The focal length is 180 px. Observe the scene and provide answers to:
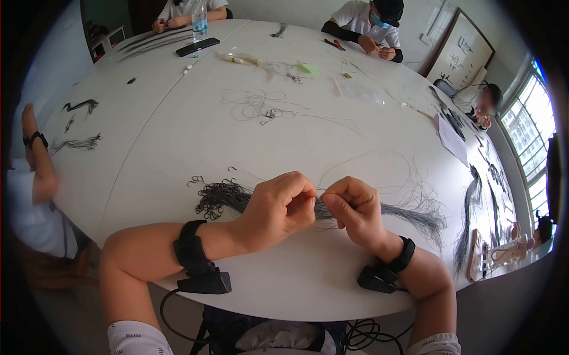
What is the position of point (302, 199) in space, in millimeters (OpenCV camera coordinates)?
(23, 26, 225)

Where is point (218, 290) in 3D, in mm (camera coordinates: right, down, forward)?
(-81, 139, 181)

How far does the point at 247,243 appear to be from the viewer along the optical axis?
0.620 feet

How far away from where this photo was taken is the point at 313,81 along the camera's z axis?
0.44m

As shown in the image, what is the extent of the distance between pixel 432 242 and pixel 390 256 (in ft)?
0.64

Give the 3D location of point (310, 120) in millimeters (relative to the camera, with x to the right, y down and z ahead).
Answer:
(56, -121, 362)

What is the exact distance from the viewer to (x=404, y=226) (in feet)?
0.95

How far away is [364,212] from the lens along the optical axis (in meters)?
0.21

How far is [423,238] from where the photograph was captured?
28.5 centimetres

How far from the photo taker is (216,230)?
0.19 m

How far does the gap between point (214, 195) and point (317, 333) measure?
1.162 feet

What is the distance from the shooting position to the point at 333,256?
10.09 inches

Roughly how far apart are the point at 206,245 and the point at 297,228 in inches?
4.18

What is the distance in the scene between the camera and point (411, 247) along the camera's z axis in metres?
0.21

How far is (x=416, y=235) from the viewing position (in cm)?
28.7
